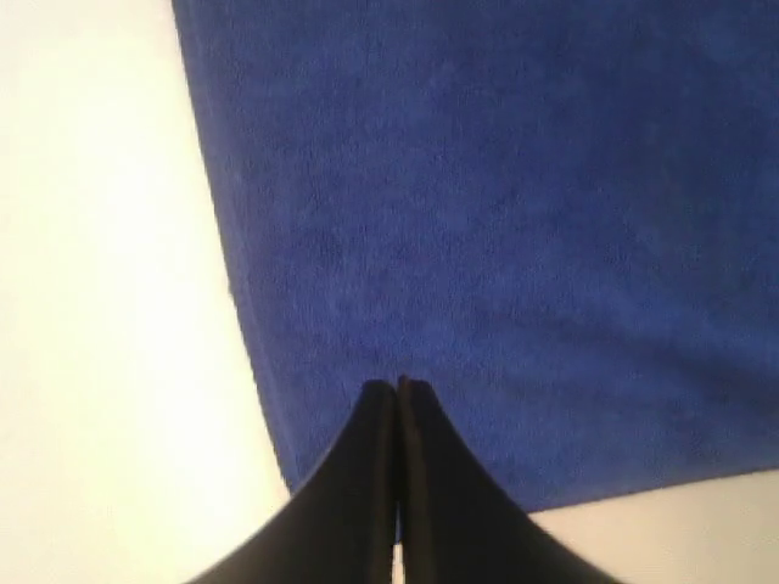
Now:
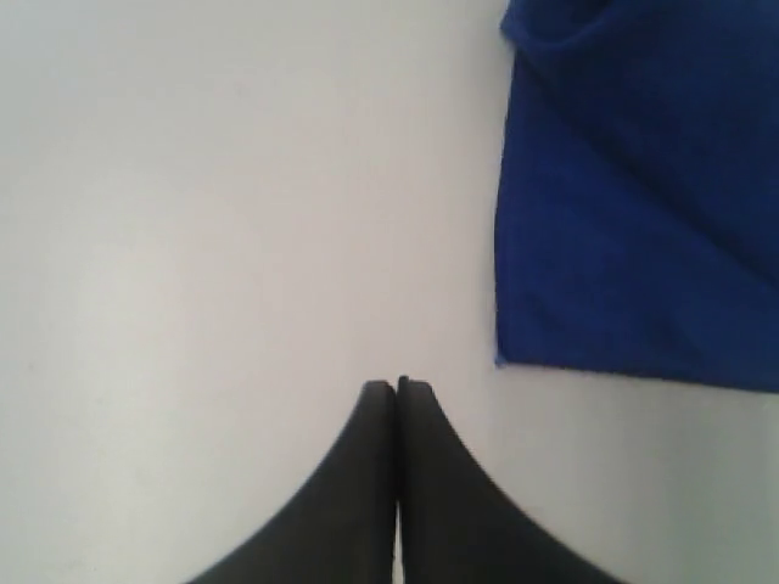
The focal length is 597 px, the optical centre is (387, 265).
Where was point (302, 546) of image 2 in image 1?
on the gripper
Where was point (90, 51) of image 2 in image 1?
out of view
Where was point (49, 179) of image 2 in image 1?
out of view
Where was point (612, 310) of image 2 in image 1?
[713, 295]
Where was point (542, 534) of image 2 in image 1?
on the gripper
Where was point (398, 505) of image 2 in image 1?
on the gripper
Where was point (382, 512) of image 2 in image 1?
on the gripper
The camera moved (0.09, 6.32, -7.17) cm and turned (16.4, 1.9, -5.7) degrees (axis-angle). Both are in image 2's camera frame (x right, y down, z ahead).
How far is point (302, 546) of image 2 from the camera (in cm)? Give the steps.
Match in image 1: it moves with the camera, so can't triangulate
Depth ≈ 6.5 cm
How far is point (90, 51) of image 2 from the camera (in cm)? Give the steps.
Match in image 1: out of view, so can't triangulate
Depth ≈ 27.9 cm
